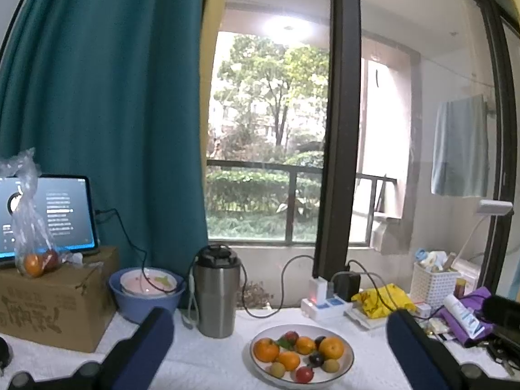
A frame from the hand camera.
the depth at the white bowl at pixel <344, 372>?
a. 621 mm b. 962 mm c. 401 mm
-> c. 401 mm
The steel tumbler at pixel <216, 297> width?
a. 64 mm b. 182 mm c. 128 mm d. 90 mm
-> d. 90 mm
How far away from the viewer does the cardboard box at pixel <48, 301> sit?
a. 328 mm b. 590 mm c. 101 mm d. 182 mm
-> a. 328 mm
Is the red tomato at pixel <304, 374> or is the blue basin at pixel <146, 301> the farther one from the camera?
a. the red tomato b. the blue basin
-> b. the blue basin
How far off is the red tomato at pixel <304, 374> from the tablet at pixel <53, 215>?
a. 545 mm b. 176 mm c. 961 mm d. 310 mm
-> a. 545 mm
